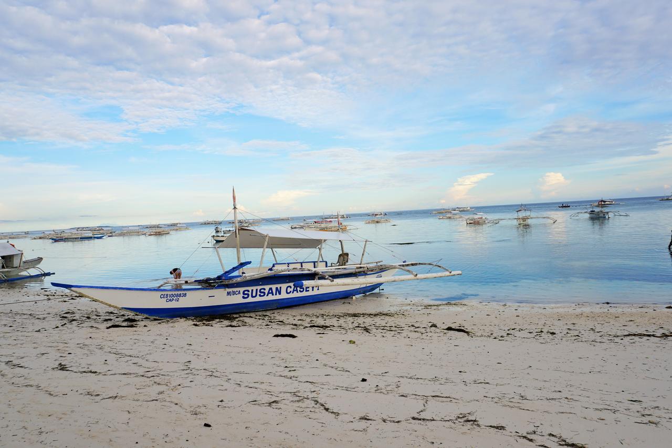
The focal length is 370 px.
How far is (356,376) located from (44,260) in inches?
1714

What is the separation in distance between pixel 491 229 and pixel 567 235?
16.8 metres

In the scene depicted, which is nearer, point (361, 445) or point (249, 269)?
point (361, 445)

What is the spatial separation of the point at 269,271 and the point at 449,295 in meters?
8.35

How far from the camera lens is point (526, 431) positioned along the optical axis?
4.17 meters

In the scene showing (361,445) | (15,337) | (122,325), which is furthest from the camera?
(122,325)

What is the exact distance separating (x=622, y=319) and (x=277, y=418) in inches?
434

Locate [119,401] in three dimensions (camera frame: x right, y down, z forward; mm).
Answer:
(-2894, 2377, 4992)

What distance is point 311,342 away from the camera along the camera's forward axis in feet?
27.7

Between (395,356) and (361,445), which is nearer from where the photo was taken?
(361,445)

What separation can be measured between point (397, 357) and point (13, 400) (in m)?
5.93

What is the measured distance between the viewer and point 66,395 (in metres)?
5.20

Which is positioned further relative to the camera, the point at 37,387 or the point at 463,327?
the point at 463,327

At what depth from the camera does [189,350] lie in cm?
773

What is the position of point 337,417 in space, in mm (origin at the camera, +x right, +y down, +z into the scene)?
(16, 2349, 4520)

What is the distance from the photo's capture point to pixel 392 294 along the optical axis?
16.8 metres

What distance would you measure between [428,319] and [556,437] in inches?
298

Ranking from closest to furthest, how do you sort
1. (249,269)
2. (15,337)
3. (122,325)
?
(15,337), (122,325), (249,269)

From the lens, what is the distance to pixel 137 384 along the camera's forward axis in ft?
18.6

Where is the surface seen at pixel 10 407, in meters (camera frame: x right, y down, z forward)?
(-4.23, 2.38, 4.84)

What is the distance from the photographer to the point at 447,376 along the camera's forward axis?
19.6 feet

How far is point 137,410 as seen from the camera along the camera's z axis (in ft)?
15.5

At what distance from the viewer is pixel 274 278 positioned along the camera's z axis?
1291cm
